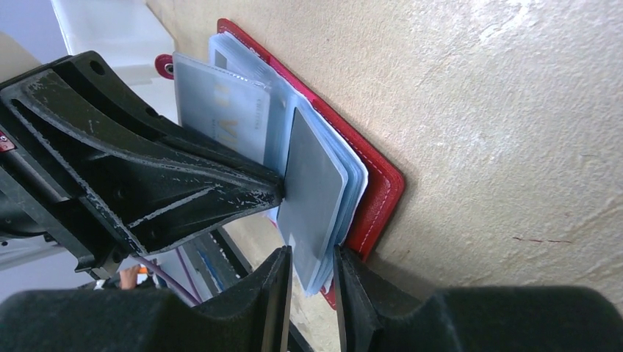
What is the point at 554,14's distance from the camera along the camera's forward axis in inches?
2.76

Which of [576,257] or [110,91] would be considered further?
[110,91]

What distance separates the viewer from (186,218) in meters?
0.18

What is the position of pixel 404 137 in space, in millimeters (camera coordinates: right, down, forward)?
(31, -15, 113)

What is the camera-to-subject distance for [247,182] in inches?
6.72

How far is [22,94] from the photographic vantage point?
0.12 meters

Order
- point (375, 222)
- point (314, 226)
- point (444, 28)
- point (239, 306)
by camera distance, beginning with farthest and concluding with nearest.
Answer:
1. point (314, 226)
2. point (375, 222)
3. point (444, 28)
4. point (239, 306)

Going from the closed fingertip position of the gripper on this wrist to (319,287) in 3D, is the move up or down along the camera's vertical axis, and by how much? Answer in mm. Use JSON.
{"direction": "down", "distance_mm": 22}

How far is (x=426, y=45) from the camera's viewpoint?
0.10 m

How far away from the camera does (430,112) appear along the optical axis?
0.333 ft

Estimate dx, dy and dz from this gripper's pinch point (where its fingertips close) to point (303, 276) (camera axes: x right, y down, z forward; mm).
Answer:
(-6, 18, 32)

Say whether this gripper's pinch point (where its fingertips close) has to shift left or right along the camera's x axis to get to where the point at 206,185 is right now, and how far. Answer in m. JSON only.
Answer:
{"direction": "left", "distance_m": 0.057}

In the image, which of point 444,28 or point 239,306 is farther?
point 444,28

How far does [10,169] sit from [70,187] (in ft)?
0.07

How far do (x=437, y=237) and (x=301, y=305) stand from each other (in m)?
0.14

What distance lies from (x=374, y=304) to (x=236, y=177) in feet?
0.38

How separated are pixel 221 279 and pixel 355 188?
1.013 feet

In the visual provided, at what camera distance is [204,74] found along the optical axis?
16.3cm

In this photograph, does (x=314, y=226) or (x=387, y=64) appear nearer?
(x=387, y=64)

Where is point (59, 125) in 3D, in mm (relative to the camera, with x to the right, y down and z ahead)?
(-105, -22, 129)

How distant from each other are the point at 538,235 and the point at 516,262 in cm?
1.1

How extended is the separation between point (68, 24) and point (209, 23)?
13.1 centimetres

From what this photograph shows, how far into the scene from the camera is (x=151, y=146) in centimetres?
15.4

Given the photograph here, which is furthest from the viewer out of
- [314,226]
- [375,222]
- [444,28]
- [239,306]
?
[314,226]

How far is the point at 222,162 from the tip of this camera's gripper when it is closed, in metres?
0.07

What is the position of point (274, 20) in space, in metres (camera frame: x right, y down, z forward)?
(-0.021, -0.079, 0.158)

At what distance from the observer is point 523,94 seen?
7.9 cm
